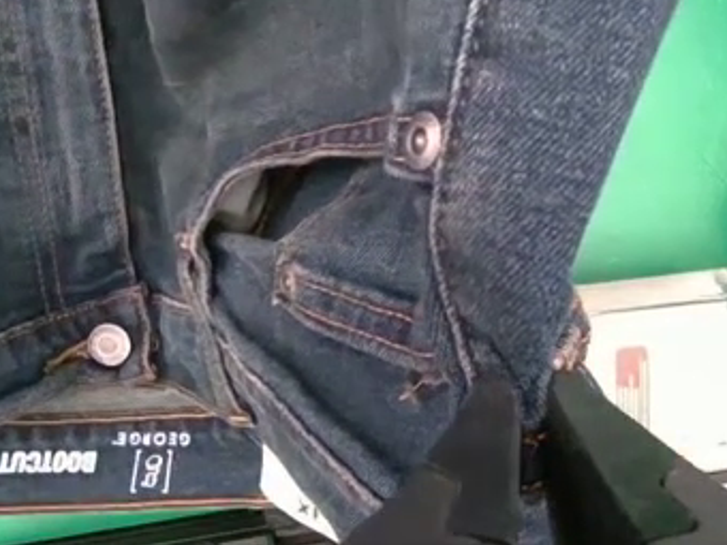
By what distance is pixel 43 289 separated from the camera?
246 mm

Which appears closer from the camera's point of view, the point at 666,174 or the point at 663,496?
the point at 663,496

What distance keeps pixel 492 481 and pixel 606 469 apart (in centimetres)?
1.2

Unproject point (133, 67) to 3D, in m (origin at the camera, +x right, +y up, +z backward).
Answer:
(-0.069, 0.062, -0.225)

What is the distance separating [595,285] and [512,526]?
0.28 metres

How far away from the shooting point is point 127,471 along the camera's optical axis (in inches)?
9.99

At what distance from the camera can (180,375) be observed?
0.25 m

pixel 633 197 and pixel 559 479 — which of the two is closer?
pixel 559 479

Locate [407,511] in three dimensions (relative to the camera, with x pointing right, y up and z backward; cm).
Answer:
(0.4, -2.2, -6.4)

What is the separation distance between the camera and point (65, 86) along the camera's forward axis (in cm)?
22.6

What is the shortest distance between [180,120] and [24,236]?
67mm

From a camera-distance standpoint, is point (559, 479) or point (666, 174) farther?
point (666, 174)

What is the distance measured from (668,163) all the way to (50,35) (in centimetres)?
25.4

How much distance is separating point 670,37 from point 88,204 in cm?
25.0

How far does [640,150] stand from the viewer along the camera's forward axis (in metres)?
0.31

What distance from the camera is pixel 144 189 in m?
0.24

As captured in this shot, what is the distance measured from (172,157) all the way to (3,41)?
57mm

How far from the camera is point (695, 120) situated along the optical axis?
310mm

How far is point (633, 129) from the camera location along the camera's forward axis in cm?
31.2

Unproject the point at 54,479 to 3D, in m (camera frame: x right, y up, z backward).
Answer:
(-0.107, -0.073, -0.255)

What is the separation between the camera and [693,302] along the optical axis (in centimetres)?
29.5
